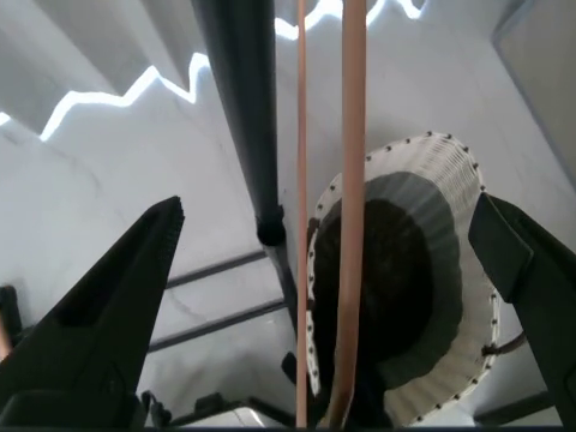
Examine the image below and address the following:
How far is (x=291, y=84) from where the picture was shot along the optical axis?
1155mm

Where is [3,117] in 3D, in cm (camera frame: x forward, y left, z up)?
(111.1, 81.1, 28.2)

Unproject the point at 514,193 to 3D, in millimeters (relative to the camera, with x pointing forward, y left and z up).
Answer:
(1106, -660, 65)

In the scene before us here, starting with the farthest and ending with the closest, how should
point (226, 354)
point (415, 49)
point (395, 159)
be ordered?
point (415, 49)
point (226, 354)
point (395, 159)

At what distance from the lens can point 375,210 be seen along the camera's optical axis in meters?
0.95

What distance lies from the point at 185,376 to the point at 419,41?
3.872 feet

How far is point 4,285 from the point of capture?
1043mm

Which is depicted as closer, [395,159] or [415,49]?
[395,159]

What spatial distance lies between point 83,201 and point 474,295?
100.6 cm

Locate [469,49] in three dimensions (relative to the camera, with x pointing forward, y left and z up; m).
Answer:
(1.182, -0.566, 0.518)

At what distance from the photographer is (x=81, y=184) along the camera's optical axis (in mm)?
1097

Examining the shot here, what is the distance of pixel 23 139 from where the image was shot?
1.12 m

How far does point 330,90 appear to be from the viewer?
1157 millimetres

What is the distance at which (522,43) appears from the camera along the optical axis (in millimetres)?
1130

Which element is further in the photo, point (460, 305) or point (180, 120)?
point (180, 120)

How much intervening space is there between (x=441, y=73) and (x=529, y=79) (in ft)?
0.88

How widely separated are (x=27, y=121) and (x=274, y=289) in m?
0.84

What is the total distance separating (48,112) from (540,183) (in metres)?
1.45

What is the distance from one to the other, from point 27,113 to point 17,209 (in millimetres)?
271

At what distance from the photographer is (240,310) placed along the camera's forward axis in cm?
103.3

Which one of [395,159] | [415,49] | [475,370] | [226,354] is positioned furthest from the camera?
[415,49]

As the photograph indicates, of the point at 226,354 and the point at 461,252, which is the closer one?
the point at 461,252

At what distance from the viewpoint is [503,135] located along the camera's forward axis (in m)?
1.14
